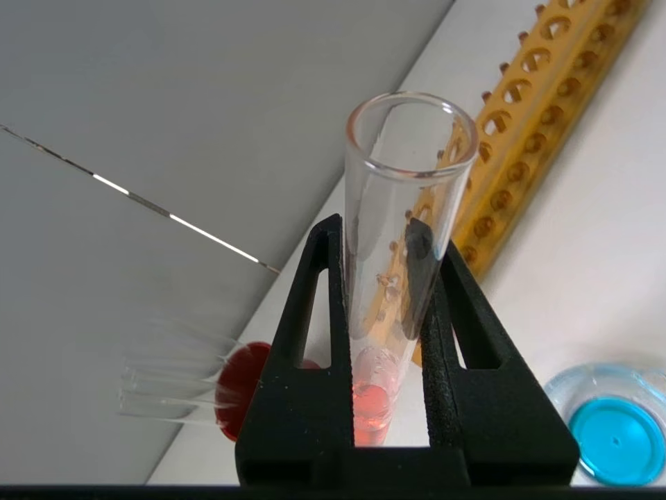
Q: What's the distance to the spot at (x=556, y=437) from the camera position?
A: ~0.068 m
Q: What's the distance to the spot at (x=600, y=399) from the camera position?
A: ~0.307 m
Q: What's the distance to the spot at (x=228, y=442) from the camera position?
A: ~0.485 m
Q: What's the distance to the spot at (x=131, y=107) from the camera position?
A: ~0.369 m
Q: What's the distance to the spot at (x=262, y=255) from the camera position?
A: ~0.519 m
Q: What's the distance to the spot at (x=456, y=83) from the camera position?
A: ~0.490 m
